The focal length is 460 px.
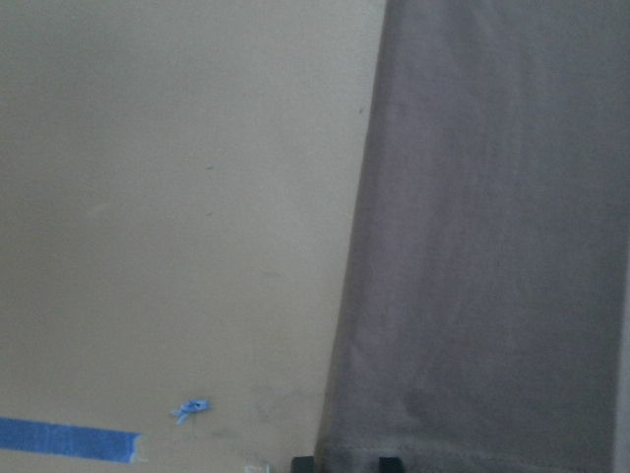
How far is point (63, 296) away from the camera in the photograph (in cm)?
15.6

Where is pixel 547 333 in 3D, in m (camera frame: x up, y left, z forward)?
(-0.035, -0.086, 0.169)

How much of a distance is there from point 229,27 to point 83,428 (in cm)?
14.9

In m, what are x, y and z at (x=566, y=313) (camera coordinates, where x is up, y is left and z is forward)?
(-0.028, -0.093, 0.170)

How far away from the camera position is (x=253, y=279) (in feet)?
0.529

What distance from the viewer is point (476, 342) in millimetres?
167

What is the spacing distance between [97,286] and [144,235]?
0.023 meters

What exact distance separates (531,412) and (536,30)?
144 mm

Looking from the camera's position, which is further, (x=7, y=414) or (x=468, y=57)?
(x=468, y=57)

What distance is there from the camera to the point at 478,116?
17.2 centimetres

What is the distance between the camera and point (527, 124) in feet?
0.569

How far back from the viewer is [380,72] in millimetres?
170

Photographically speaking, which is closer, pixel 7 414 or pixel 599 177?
pixel 7 414

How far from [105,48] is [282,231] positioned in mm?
90

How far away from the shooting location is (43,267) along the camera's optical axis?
15.6cm

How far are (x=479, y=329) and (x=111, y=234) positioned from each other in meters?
0.135

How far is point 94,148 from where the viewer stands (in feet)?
0.524

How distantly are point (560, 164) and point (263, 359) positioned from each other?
13.2cm

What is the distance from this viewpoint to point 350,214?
6.53 inches

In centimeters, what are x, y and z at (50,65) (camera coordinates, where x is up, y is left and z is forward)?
(6.1, 9.3, 16.0)
